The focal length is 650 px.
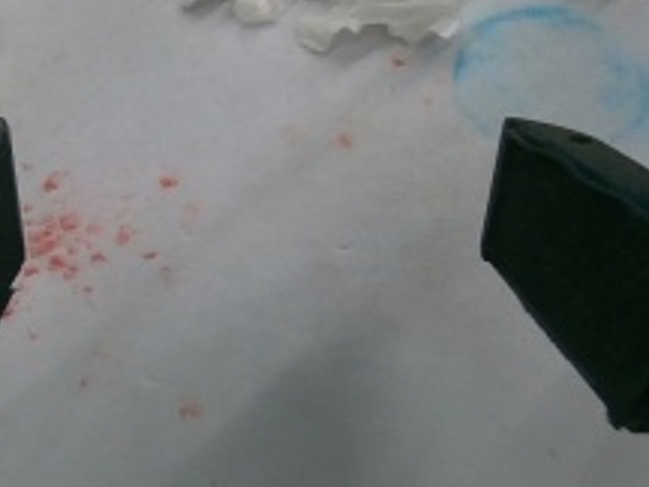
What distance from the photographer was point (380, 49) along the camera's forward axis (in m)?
0.176

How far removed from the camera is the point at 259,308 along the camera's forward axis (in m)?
0.142

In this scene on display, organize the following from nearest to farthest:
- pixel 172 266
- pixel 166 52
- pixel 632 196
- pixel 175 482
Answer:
1. pixel 632 196
2. pixel 175 482
3. pixel 172 266
4. pixel 166 52

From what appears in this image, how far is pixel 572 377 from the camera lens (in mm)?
132

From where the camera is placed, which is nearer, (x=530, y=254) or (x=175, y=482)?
(x=530, y=254)

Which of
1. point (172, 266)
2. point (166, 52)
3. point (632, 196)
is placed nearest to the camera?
point (632, 196)

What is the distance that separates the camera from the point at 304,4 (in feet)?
0.611

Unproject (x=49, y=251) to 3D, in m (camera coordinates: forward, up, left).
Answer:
(0.151, -0.002, 0.067)

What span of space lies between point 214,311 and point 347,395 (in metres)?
0.033

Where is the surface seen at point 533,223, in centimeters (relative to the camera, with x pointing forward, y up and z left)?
(9.7, 0.3, -2.9)

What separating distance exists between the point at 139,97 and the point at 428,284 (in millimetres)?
93

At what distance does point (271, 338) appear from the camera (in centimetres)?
13.8

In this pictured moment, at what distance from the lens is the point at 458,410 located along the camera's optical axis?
13.0cm

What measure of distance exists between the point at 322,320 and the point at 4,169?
0.237 feet

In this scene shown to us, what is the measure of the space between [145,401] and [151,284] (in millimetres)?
27

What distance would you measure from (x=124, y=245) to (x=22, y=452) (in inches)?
1.99

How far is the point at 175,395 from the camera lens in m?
0.133

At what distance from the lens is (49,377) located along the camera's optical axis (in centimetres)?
13.6

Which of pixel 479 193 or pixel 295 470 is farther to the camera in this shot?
pixel 479 193

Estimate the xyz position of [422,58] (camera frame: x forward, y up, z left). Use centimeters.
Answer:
(17.4, 4.9, -2.5)

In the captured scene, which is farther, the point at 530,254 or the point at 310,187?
the point at 310,187

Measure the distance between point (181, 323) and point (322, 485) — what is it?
0.044 meters

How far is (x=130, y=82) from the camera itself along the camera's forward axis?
17.7 cm
